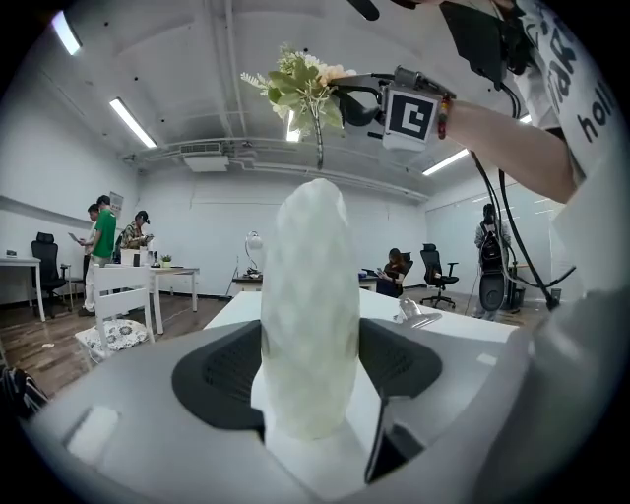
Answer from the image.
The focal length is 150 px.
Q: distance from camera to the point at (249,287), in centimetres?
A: 106.2 centimetres
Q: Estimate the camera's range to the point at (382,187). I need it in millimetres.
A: 3488 millimetres
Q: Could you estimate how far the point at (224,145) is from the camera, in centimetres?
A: 238.4 centimetres
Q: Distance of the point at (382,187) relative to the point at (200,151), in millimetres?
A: 4199 millimetres
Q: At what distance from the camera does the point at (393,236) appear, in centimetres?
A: 391.0 centimetres
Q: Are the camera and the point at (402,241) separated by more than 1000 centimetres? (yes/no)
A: no
